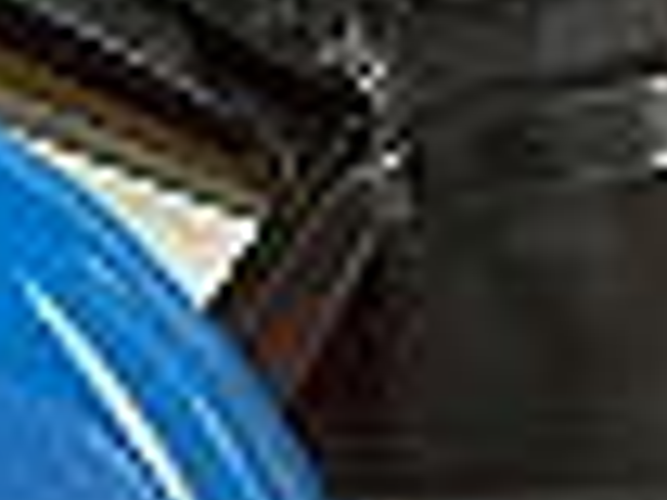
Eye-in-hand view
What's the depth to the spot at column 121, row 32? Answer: 58.1 centimetres
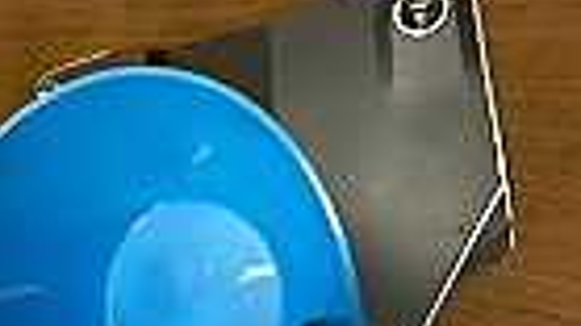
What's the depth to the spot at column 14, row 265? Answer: 16.5 centimetres
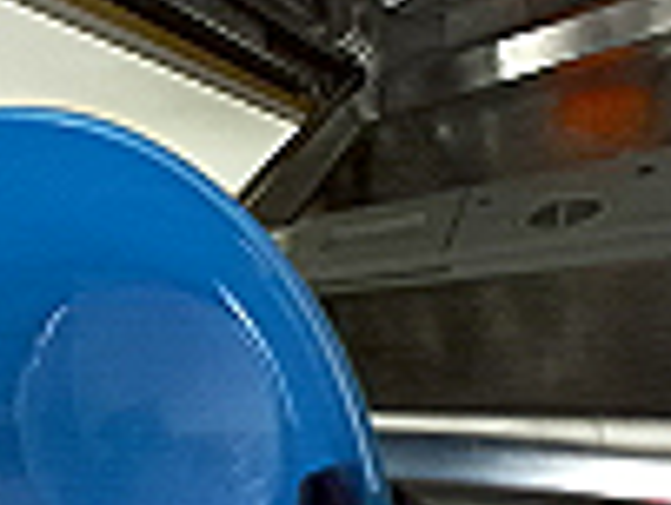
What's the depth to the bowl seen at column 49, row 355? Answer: 19.5 centimetres
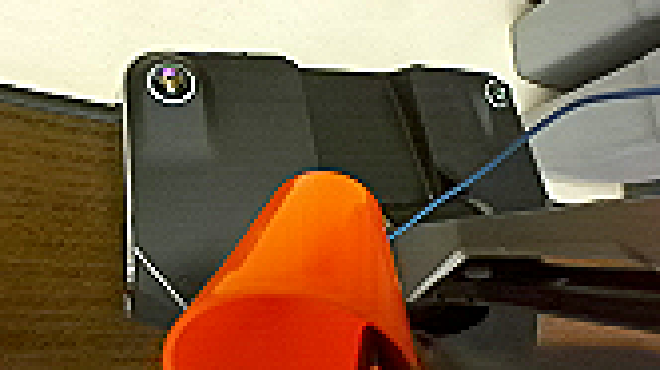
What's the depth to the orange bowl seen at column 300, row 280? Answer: 9.1 centimetres
